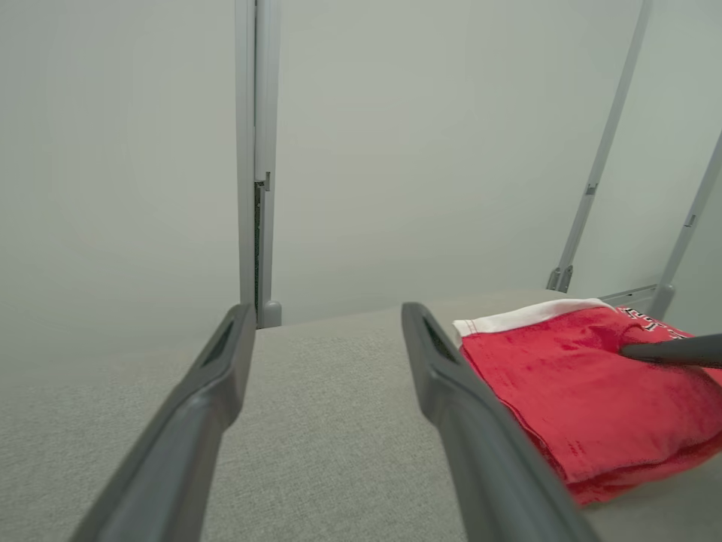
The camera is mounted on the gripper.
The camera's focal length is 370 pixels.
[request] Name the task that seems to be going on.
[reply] A red cloth seems to be being handled, perhaps folded.
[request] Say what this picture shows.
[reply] A gripper's two grey fingers reach over a light grey surface, with a red and white piece of fabric on the right that another dark grey tip is touching.
[request] What depth would a depth sensor at the camera report for the point @ 577,399? Tell me briefly.
[reply] 0.278 m.
[request] What's the distance to point 377,396 from the camera position? Tell me briefly.
[reply] Depth: 0.324 m.
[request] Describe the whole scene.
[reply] Two grey gripper fingers extend over a plain, light grey surface, open with nothing between them. To the right lies a bunched red cloth with a white edge, and a dark grey tip presses into it. Pale panels with grey metal frames stand behind the surface.
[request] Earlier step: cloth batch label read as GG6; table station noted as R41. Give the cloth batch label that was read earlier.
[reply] The cloth batch label was GG6.
[request] From the point @ 577,399, how far is point 491,456? Tell me briefly.
[reply] Somewhere around 0.265 m.
[request] How far is it from point 71,341 over to point 312,194? Tell me briefly.
[reply] That's roughly 0.514 m.
